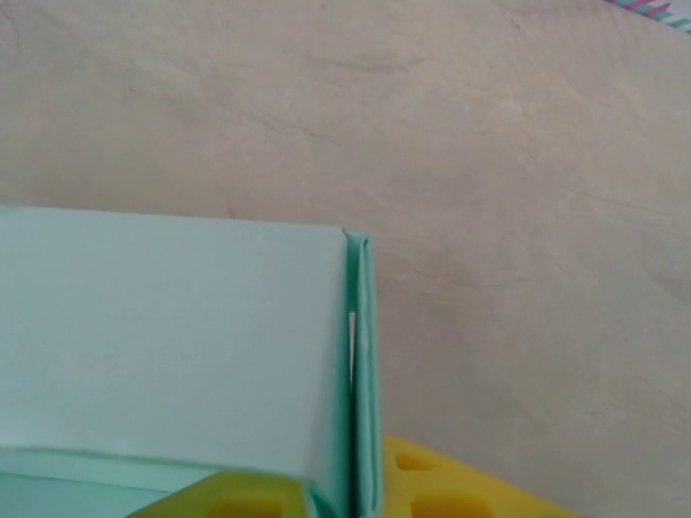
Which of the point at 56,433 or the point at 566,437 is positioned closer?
the point at 56,433

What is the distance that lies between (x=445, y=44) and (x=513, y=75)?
0.041m

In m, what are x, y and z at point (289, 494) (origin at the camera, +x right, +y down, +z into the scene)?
(-0.007, 0.031, 0.069)

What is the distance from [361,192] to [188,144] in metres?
0.081

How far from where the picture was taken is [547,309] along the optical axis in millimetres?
213

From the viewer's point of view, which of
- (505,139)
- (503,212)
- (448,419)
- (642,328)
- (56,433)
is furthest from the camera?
(505,139)

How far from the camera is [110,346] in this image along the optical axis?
0.254 ft

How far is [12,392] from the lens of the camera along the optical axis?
0.072 m

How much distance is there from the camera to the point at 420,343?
0.659ft

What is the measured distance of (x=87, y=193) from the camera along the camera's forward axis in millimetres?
222

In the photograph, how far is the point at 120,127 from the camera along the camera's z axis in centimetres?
24.2

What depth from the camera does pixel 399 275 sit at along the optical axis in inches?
8.46

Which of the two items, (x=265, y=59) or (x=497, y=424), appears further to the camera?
(x=265, y=59)

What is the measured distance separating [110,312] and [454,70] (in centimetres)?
24.8

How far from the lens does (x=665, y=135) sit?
0.272m

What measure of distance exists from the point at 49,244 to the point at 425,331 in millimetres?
143

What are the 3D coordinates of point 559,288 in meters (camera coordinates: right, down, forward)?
(0.088, 0.012, 0.219)

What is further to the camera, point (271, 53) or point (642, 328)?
point (271, 53)

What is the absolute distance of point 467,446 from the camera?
182 mm

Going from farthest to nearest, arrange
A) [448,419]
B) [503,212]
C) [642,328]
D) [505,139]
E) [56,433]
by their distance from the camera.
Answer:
1. [505,139]
2. [503,212]
3. [642,328]
4. [448,419]
5. [56,433]

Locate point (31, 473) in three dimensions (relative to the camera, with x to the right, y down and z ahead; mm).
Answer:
(-91, 63, 152)

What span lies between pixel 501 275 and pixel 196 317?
0.163 m
